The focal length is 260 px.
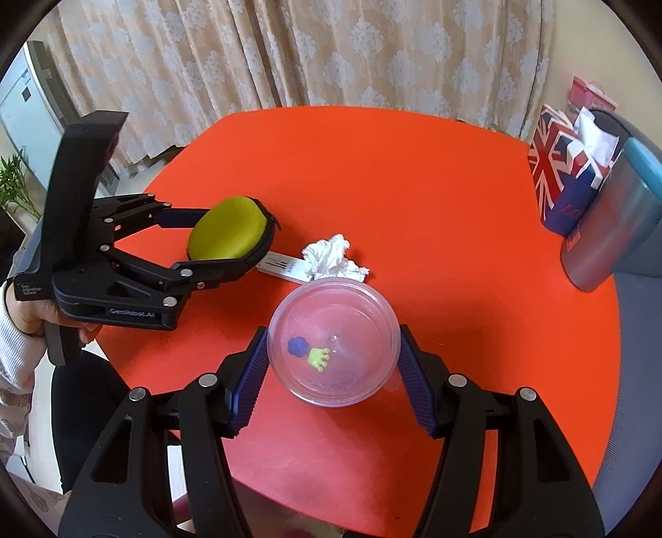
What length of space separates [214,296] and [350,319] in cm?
16.5

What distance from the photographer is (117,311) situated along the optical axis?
9.9cm

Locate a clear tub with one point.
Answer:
[333, 344]

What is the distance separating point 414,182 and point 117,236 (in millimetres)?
296

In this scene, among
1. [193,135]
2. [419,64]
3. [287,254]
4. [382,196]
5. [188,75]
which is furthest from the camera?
[193,135]

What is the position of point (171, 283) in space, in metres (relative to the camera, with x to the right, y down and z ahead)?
(-0.091, 0.009, 0.125)

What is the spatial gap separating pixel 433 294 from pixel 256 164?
290 mm

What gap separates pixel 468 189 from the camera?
25.3cm

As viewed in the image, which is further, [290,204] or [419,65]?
[419,65]

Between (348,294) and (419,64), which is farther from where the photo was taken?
(419,64)

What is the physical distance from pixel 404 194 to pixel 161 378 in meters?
0.31

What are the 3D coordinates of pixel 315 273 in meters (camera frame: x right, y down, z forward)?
(-0.012, 0.004, 0.197)

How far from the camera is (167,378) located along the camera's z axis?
18.7 cm

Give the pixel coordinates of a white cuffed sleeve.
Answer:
(13, 356)

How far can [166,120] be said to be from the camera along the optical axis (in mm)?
1060

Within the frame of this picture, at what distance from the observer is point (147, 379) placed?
187 mm

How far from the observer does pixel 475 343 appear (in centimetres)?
17.0

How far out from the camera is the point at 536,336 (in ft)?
0.52

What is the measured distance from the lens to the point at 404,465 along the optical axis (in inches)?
5.18

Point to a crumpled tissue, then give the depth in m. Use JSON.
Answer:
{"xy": [335, 259], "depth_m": 0.188}
